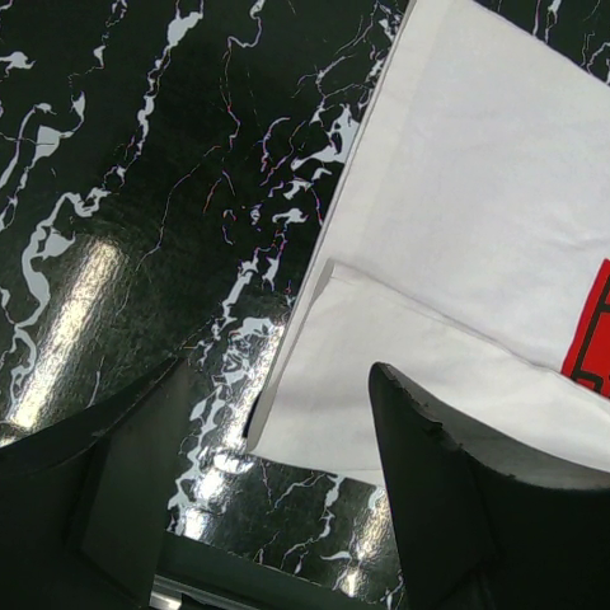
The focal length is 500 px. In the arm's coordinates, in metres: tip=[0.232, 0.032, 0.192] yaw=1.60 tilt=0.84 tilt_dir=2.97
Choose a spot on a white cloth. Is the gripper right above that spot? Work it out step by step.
White cloth: at (502, 174)
Going straight down, the gripper lands at: (221, 324)
Gap right in the picture ≈ 0.204 m
Gap up in the picture ≈ 0.108 m
Picture right, in the arm's axes = (cos(yaw), sin(yaw)) = (cos(1.60), sin(1.60)) = (-0.029, 1.000)
Picture up, in the arm's axes = (-sin(yaw), cos(yaw)) = (-1.000, -0.029)
Move = gap right * picture right + gap up * picture up = 0.204 * (-0.029, 1.000) + 0.108 * (-1.000, -0.029) = (-0.114, 0.201) m
Goal = tip + move = (0.232, 0.032) + (-0.114, 0.201) = (0.118, 0.233) m
Length of the move = sqrt((-0.114)^2 + 0.201^2) = 0.231 m
Lined up (within 0.02 m)? 0.231 >= 0.02, so no
